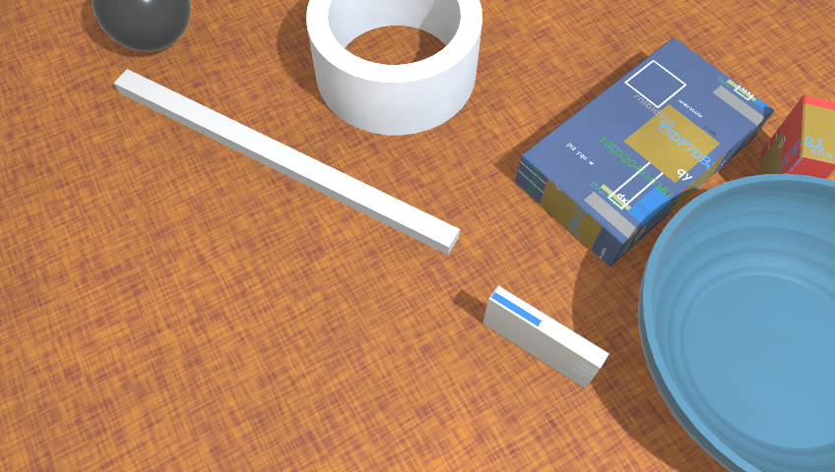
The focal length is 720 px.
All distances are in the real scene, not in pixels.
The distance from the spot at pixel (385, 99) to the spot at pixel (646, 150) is 14.6 centimeters.
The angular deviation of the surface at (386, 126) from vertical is 0°.
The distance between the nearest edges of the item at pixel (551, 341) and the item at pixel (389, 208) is 4.0 centimeters.
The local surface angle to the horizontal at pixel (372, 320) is 0°.
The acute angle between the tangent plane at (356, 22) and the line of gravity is 0°.
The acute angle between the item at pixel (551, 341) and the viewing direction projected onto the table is 56°.
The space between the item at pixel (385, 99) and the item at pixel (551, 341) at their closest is 12.1 centimeters.
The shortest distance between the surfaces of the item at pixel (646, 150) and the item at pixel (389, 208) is 4.9 centimeters.
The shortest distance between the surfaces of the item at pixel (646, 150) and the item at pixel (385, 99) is 5.8 centimeters.
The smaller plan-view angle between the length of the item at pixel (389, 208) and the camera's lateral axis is 29°.
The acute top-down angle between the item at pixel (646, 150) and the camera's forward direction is 48°.
